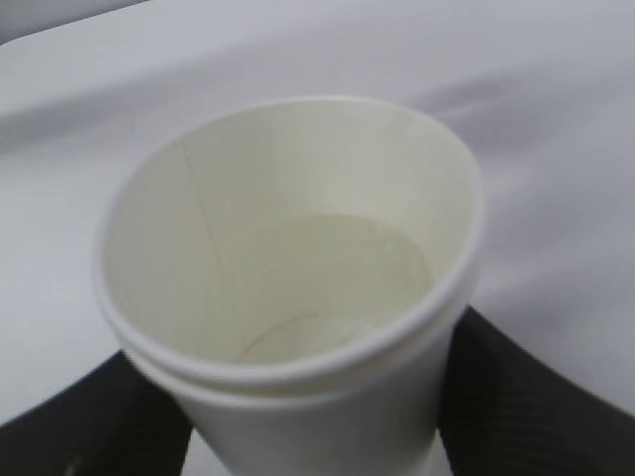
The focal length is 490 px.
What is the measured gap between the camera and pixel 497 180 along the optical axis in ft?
0.839

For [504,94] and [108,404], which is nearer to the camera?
[108,404]

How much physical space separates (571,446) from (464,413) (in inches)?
1.34

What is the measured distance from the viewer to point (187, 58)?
1.512ft

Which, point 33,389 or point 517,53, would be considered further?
point 517,53

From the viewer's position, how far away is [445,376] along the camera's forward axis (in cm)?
10.2

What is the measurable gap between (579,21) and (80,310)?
39.1cm

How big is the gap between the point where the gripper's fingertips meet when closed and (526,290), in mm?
119

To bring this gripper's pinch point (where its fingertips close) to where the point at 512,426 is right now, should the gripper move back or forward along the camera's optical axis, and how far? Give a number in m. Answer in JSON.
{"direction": "back", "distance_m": 0.049}

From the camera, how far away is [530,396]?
0.075 metres

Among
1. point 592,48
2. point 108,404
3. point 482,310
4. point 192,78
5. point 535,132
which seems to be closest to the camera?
point 108,404

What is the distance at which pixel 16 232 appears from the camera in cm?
30.5

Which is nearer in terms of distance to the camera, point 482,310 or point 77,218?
point 482,310

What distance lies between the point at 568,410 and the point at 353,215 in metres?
0.068

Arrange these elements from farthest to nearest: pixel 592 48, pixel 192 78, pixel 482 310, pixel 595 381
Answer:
pixel 192 78 → pixel 592 48 → pixel 482 310 → pixel 595 381

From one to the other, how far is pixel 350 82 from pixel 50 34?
446mm

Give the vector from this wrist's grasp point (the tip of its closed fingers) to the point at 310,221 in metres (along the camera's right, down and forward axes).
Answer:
(-0.001, -0.025, 0.008)

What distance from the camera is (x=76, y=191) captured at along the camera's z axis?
32.7cm

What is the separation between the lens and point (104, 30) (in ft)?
1.893

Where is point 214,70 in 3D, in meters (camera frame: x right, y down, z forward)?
(-0.092, -0.131, 0.428)

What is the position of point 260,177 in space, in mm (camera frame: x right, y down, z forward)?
(-14, -11, 119)

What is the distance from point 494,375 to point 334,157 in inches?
2.34

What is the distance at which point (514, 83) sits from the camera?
1.059 feet

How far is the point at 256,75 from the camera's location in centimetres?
40.6

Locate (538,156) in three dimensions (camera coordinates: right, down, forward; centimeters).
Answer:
(11.8, -3.4, 26.4)

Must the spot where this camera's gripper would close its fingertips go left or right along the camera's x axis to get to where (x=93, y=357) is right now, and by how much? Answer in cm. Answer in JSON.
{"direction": "left", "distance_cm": 10.0}

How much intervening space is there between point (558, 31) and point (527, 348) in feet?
0.917
